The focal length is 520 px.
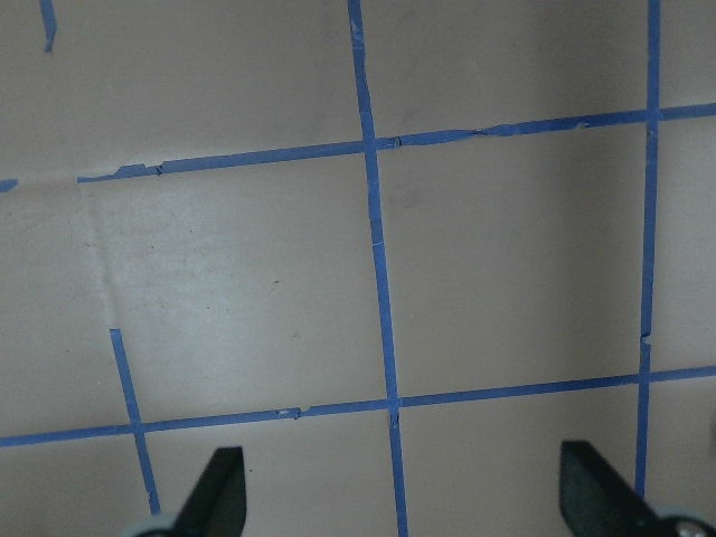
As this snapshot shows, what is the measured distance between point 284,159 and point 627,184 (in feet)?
0.968

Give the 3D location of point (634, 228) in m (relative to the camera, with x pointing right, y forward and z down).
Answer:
(0.242, 0.458, -0.035)

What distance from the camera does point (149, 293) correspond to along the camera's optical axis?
469mm

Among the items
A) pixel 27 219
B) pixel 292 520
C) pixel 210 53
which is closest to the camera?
pixel 210 53

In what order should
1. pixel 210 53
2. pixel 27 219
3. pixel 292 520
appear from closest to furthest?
1. pixel 210 53
2. pixel 27 219
3. pixel 292 520

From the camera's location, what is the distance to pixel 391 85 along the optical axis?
42.8 centimetres

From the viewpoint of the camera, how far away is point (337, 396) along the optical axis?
1.625ft

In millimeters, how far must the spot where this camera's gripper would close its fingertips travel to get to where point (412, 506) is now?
410

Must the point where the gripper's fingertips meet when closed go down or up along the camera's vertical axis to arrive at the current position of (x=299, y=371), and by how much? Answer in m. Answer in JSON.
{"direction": "down", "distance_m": 0.039}

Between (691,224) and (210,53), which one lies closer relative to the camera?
(210,53)

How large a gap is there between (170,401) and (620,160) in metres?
0.461

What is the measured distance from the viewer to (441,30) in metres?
0.418

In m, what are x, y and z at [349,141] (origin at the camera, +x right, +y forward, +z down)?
(-0.009, 0.438, -0.107)

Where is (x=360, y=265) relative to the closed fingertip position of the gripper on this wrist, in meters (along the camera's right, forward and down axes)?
(-0.011, 0.304, -0.060)

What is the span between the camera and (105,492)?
51.8cm

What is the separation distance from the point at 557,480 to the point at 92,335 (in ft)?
1.544

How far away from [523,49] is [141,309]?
1.304ft

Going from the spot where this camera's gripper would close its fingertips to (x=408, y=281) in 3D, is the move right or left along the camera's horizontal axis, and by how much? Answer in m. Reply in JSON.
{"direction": "right", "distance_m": 0.032}

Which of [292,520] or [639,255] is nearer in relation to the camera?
[639,255]

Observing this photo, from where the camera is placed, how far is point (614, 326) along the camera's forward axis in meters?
0.480

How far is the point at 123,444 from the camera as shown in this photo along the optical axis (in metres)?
0.505

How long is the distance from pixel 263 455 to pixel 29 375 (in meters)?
0.233

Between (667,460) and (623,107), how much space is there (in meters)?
0.346

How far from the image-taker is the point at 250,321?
47.6 cm

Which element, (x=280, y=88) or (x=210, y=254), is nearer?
(x=280, y=88)

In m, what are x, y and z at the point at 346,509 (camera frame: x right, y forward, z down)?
(-0.014, 0.525, 0.243)

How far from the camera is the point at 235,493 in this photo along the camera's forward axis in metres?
0.136
